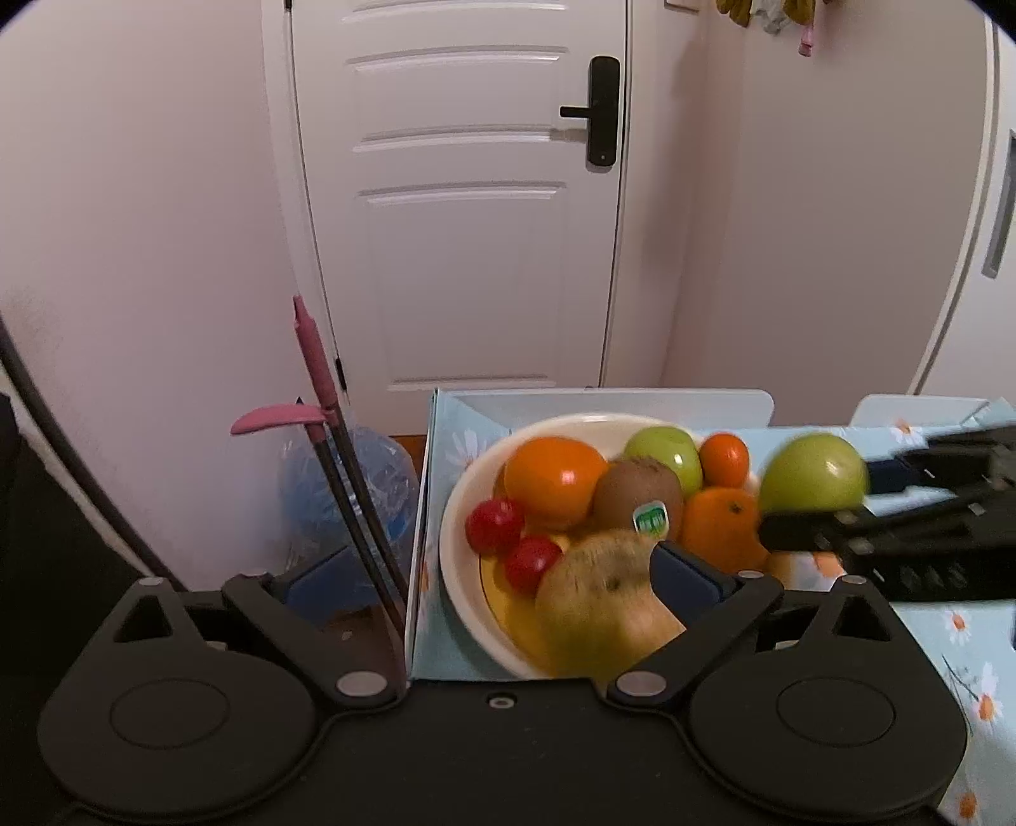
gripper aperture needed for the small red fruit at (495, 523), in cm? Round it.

3 cm

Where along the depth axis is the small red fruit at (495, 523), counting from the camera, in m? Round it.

0.25 m

